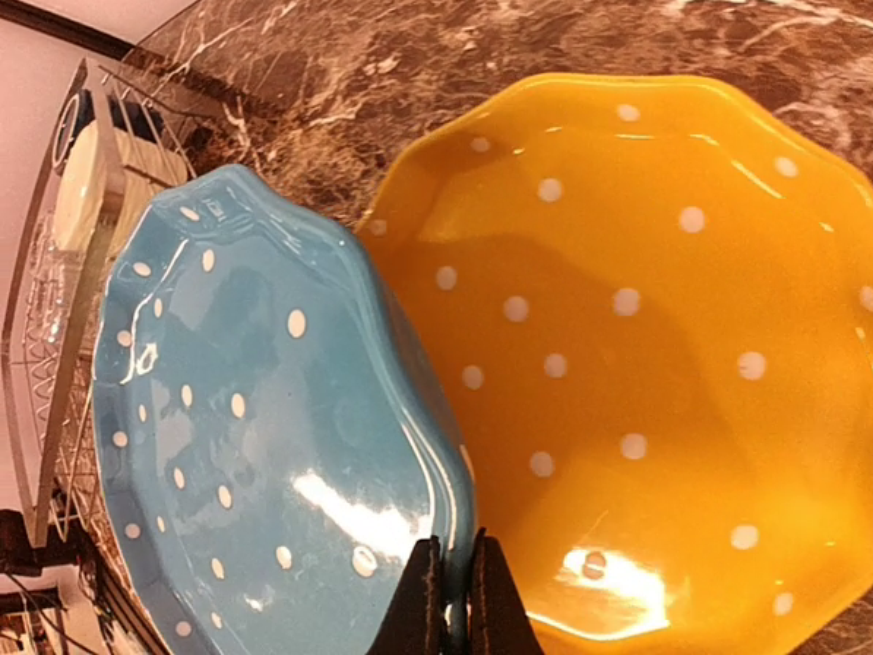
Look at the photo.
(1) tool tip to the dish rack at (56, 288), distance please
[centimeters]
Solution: 34.4 centimeters
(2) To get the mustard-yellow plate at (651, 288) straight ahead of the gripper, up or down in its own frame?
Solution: Up
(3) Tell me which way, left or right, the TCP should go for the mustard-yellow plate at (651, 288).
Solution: Right
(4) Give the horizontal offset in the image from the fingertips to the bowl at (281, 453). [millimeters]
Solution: 49 millimeters to the left
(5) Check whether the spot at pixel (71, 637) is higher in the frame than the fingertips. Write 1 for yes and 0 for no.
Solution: 0
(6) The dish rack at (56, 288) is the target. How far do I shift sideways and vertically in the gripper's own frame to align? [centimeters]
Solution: 28.4 centimeters to the left, 2.2 centimeters down
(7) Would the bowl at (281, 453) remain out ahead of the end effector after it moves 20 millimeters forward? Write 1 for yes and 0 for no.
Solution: 1
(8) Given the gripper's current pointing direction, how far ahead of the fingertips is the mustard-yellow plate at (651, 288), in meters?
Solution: 0.064 meters
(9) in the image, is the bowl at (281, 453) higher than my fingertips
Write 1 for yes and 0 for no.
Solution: 1
